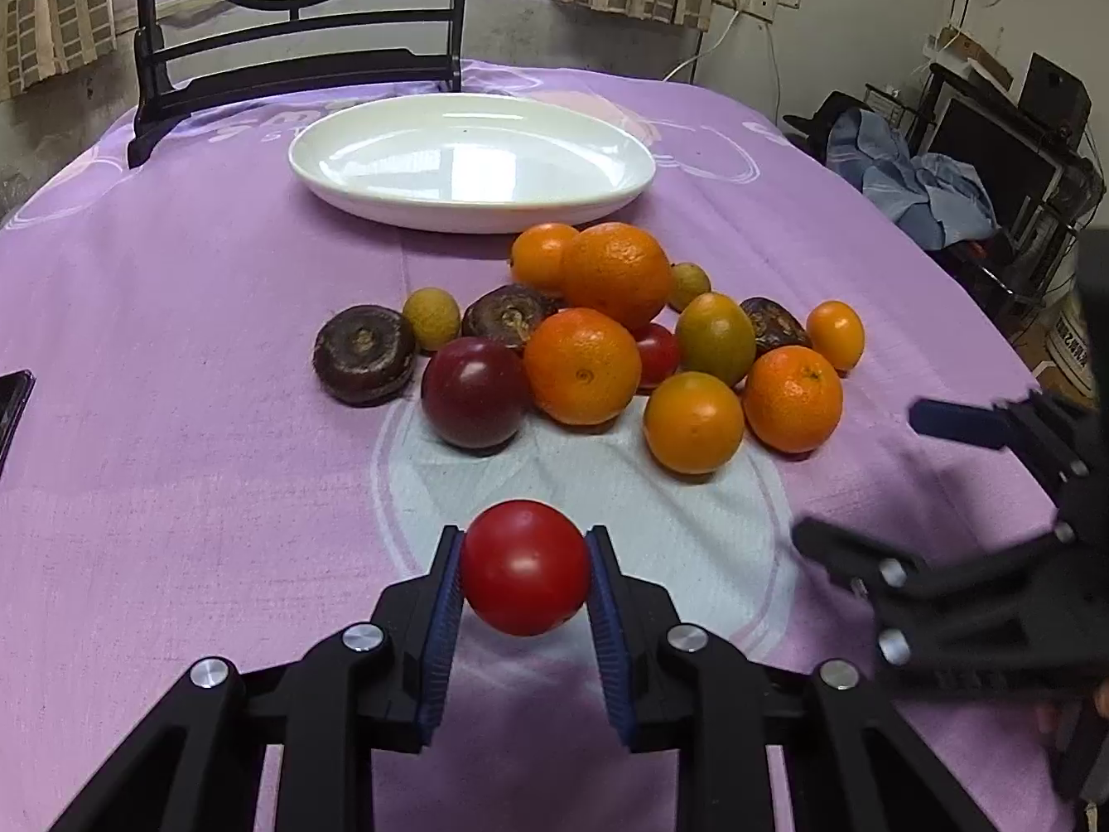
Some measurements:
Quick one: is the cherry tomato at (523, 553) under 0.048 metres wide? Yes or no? Yes.
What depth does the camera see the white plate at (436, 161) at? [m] Around 0.34 metres.
